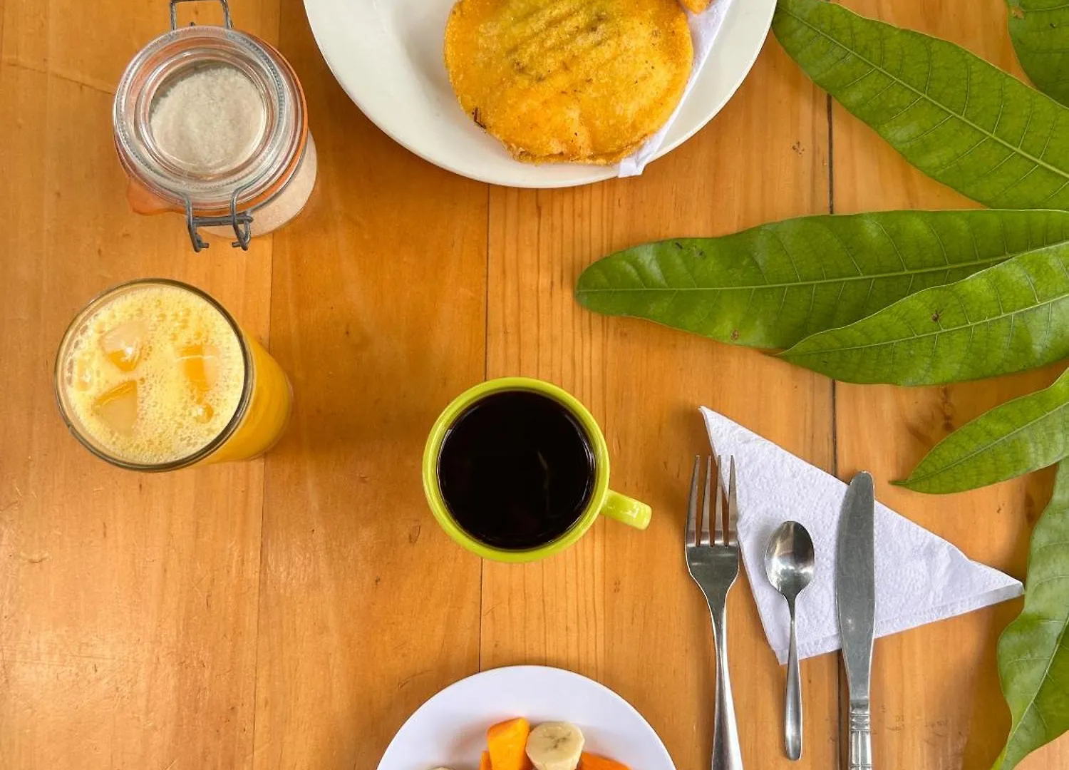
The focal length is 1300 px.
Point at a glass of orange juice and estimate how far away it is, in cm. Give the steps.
Position in the image: (167, 381)
Endpoints: (60, 348), (288, 415)
Apparent size = sqrt((288 - 60)^2 + (415 - 348)^2) = 238 px
Real size ≈ 11.1 cm
Distance = focal length * real size / apparent size = 1300 * 11.1 / 238 = 60.6 cm
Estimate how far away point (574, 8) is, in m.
0.663
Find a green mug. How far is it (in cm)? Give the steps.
Position in the image: (601, 472)
Endpoints: (427, 440), (650, 512)
Apparent size = sqrt((650 - 427)^2 + (512 - 440)^2) = 234 px
Real size ≈ 11.3 cm
Distance = focal length * real size / apparent size = 1300 * 11.3 / 234 = 62.8 cm
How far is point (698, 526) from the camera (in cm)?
67.5
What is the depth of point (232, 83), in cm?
64.4
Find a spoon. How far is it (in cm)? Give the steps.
Position in the image: (790, 583)
Endpoints: (788, 521), (794, 758)
Apparent size = sqrt((794 - 788)^2 + (758 - 521)^2) = 237 px
Real size ≈ 12.2 cm
Distance = focal length * real size / apparent size = 1300 * 12.2 / 237 = 66.9 cm
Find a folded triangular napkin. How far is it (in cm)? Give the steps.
Position in the image: (817, 507)
Endpoints: (701, 411), (961, 613)
Apparent size = sqrt((961 - 701)^2 + (613 - 411)^2) = 329 px
Real size ≈ 17.1 cm
Distance = focal length * real size / apparent size = 1300 * 17.1 / 329 = 67.6 cm
